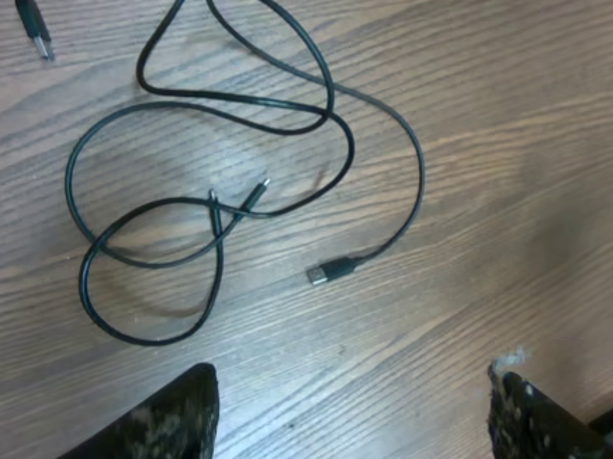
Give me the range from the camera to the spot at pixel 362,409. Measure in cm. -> 41.9
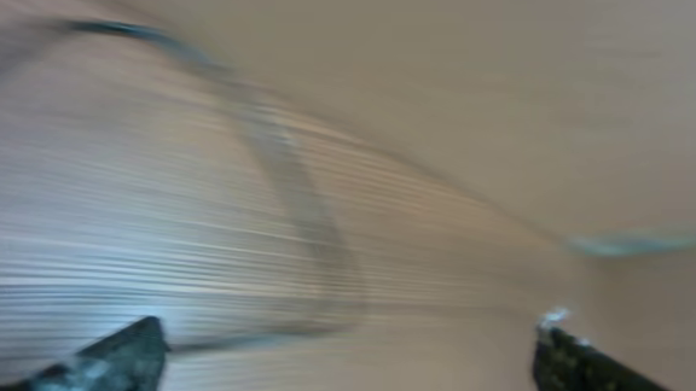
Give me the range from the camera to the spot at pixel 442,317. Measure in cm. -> 41.5
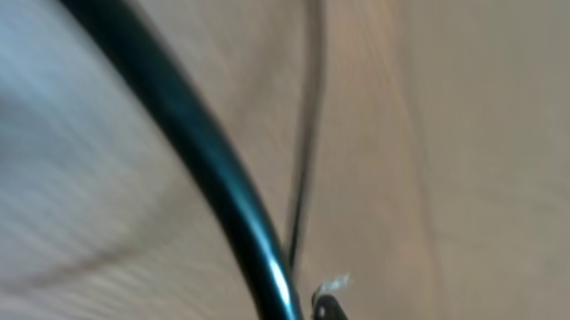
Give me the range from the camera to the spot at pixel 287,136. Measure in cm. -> 22.8
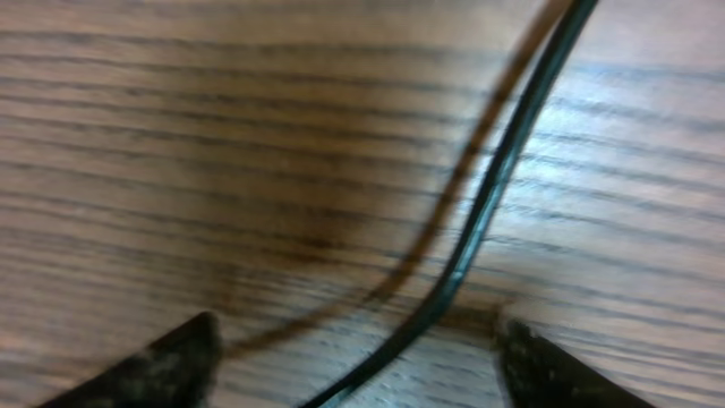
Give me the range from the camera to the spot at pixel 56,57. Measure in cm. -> 10.4
